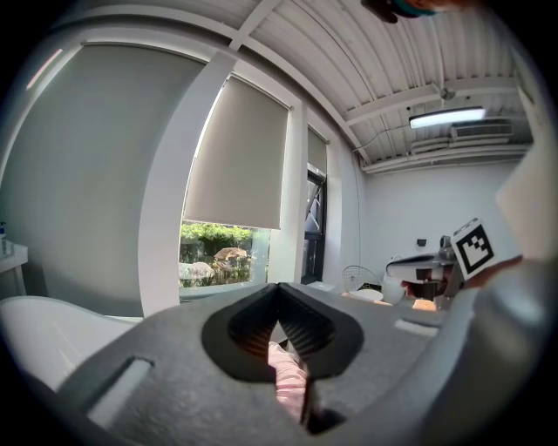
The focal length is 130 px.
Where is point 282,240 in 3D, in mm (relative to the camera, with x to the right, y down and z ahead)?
(33, 213, 1167)

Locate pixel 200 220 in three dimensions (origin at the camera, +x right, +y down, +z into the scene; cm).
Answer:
(-49.7, 2.3, 76.4)

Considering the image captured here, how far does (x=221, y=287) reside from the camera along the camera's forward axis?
1.017m

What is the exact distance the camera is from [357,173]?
2.247 meters

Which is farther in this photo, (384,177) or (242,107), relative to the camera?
(384,177)

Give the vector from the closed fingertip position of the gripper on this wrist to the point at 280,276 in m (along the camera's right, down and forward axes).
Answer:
(0.010, 0.485, 1.016)

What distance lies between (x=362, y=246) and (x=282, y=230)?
190.7 cm

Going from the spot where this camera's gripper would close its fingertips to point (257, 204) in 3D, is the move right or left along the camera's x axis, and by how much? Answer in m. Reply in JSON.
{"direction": "left", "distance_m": 0.175}

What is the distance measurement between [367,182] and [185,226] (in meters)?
3.435

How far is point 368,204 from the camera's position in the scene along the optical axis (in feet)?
8.574

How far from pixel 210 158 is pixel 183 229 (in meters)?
0.556

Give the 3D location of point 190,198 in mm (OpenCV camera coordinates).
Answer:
(-548, -119, 727)

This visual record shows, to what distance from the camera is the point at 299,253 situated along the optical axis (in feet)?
3.453

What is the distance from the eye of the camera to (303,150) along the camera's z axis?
3.779 feet

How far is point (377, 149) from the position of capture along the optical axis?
2.173 metres

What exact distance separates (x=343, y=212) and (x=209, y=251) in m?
1.631

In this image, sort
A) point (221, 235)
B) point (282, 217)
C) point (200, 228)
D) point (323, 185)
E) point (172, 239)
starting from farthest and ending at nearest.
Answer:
point (323, 185)
point (282, 217)
point (221, 235)
point (200, 228)
point (172, 239)

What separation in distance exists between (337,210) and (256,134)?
1.329 metres

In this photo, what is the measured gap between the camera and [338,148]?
5.746 ft

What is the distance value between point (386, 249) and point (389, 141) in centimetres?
214.9

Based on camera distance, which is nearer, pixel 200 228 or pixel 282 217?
pixel 200 228

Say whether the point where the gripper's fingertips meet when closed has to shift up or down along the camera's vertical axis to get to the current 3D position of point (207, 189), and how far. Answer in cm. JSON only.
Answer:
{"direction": "up", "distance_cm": 23.7}

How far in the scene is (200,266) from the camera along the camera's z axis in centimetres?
92.1

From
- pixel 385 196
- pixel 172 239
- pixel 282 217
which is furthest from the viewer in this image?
pixel 385 196

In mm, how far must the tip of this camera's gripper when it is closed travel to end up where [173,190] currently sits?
711

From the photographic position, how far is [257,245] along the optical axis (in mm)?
1265

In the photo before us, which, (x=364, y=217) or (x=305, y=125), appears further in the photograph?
(x=364, y=217)
